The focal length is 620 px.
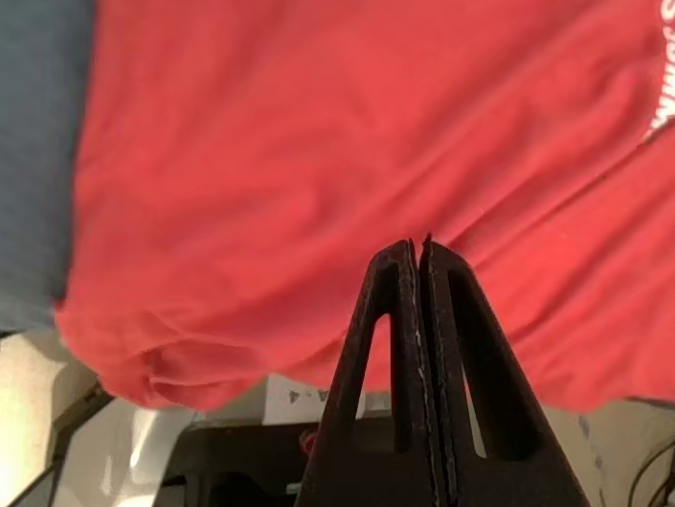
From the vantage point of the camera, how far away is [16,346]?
0.736 meters

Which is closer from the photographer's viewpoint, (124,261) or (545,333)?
(124,261)

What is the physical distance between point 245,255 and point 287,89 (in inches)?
2.14

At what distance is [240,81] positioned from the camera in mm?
190

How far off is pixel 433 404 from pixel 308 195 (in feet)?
0.414

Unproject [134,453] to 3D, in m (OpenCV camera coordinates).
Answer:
(-0.175, 0.172, 0.533)

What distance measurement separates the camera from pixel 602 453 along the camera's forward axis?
1.038 metres

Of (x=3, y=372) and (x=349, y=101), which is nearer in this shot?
(x=349, y=101)

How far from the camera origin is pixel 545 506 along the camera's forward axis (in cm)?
7.6

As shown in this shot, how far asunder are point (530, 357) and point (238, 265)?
144mm

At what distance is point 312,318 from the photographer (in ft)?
0.727

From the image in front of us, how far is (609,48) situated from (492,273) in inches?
3.75

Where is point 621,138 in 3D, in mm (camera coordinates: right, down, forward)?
(111, -45, 240)

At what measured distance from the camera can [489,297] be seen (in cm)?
25.5

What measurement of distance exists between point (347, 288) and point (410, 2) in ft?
0.318

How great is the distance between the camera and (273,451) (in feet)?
2.004

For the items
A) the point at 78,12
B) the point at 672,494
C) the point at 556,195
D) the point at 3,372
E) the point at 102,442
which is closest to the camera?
the point at 78,12

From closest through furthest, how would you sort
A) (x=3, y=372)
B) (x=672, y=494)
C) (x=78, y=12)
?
(x=78, y=12) < (x=3, y=372) < (x=672, y=494)

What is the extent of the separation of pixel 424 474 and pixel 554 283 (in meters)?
0.199

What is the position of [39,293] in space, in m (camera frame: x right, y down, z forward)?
(-0.101, 0.014, 0.213)

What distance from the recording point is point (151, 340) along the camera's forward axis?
8.77 inches

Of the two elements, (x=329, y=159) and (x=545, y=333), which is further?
(x=545, y=333)

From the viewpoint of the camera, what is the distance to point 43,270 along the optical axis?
0.206 meters
